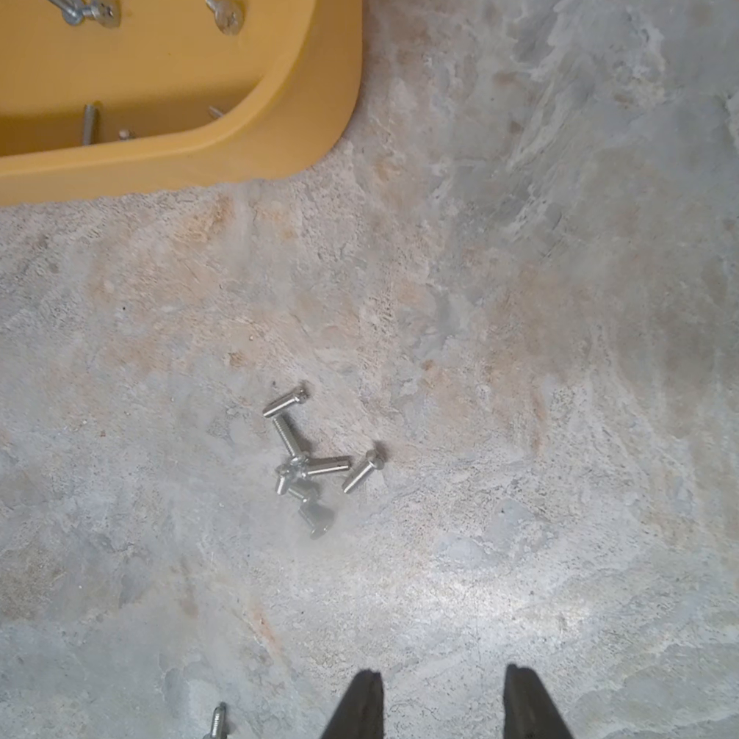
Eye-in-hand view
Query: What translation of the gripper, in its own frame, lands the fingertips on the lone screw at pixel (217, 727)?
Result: left: 12.2 cm / down: 17.1 cm / forward: 10.1 cm
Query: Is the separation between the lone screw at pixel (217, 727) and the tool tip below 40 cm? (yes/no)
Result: yes
